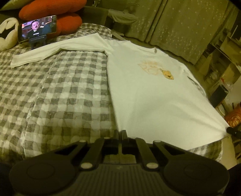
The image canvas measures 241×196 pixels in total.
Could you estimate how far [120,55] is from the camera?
14.23 inches

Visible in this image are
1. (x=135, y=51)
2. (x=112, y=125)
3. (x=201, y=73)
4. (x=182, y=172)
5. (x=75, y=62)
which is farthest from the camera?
(x=201, y=73)

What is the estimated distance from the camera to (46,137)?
0.508 feet

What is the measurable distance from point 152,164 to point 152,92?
0.233 metres

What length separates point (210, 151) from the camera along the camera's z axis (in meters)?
0.234

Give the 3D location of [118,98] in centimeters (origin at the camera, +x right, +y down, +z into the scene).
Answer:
(-0.2, -1.8, 23.3)

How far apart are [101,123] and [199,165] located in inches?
6.77

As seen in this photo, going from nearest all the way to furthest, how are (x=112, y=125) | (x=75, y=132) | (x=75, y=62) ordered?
1. (x=75, y=132)
2. (x=112, y=125)
3. (x=75, y=62)

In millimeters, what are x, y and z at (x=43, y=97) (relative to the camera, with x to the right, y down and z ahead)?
(-158, -19, 197)

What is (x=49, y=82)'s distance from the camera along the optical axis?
0.224m

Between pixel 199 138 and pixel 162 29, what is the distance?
197.4 cm

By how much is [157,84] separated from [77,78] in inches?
8.51

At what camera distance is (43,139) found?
0.496ft

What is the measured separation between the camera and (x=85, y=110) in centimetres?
20.7

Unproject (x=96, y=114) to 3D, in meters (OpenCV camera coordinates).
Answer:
(-0.042, 0.015, 0.210)

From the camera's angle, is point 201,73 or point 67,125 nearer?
point 67,125

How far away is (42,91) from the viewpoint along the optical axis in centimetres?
20.5

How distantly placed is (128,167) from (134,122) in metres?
0.147

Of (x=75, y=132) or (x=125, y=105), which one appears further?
(x=125, y=105)

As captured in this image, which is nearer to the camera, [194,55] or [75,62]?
[75,62]

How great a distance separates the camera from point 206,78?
1600mm

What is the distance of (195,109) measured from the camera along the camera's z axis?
0.278m

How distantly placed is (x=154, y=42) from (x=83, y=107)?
6.635 feet
